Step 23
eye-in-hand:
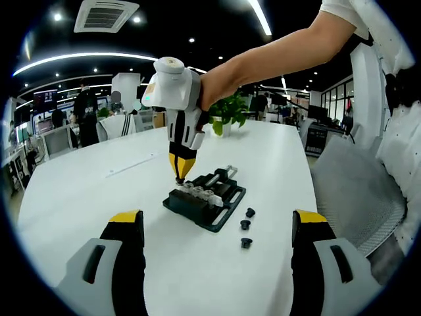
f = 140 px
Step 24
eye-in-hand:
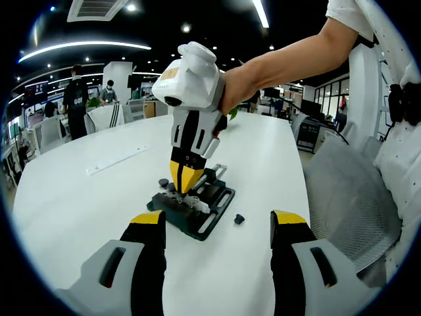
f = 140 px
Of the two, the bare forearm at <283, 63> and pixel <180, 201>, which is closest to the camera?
bare forearm at <283, 63>

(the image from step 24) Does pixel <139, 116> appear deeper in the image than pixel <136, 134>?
yes

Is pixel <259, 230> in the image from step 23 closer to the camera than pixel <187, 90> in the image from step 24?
no

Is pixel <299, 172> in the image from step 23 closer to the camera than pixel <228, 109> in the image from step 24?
no

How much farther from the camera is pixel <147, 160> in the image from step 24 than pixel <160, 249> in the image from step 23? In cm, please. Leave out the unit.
26.5

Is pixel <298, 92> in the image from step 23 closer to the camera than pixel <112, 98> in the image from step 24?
no

